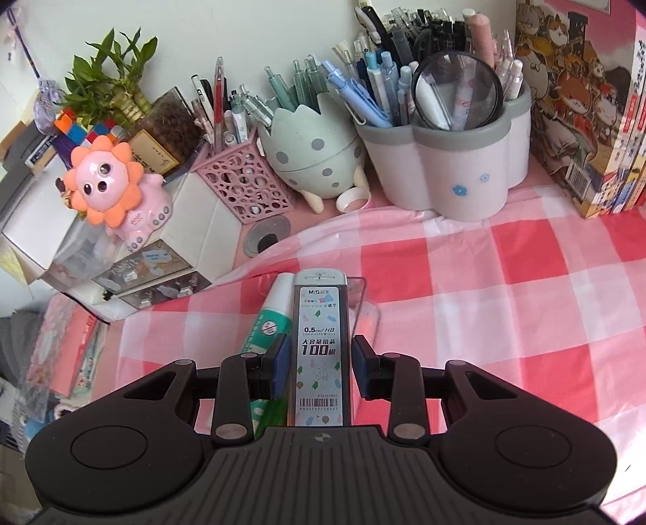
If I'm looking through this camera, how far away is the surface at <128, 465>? about 3.9 centimetres
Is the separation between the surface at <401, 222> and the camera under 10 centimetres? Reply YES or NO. NO
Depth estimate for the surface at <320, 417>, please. about 12.1 centimetres
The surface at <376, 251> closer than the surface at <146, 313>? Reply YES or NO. YES
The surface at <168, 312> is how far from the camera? about 27.6 centimetres
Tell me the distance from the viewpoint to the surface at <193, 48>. about 21.8 centimetres
